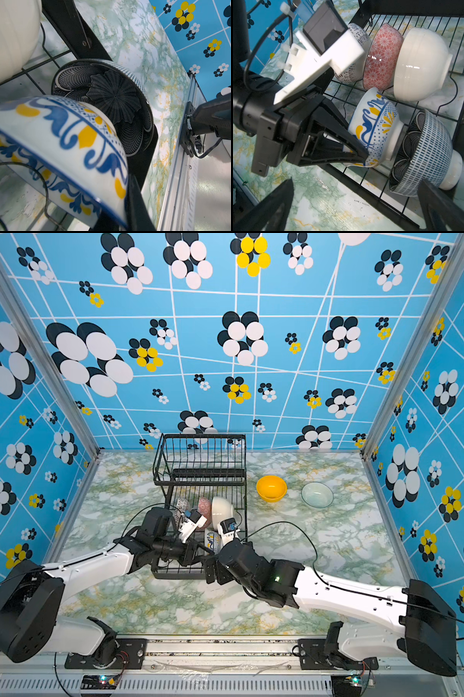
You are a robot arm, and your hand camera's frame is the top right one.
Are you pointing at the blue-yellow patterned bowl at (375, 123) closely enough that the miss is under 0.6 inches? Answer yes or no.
No
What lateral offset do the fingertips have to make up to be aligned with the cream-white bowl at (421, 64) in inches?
right: 4
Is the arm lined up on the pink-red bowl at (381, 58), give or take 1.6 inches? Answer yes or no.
No
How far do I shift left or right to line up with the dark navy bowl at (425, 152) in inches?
right: 3
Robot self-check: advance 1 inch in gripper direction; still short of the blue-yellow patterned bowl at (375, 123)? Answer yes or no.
Yes
